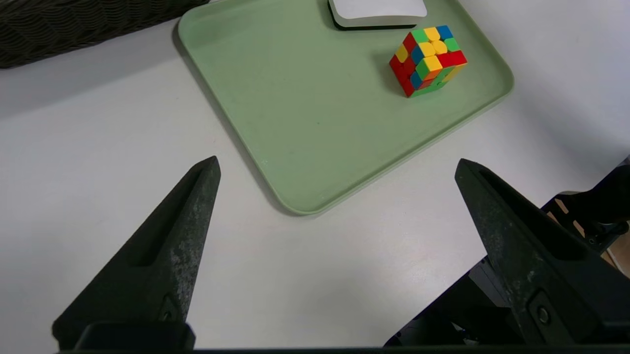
The point at (448, 302) and the point at (110, 83) differ in depth, and the closer of them is the point at (110, 83).
The distance separating the point at (448, 302) and the point at (413, 257) is roughly 16.0 cm.
Along the depth axis, the point at (413, 257) lies beyond the point at (18, 292) by 8.5 cm.
By my estimate, the point at (310, 280) is 30.7 cm from the camera.
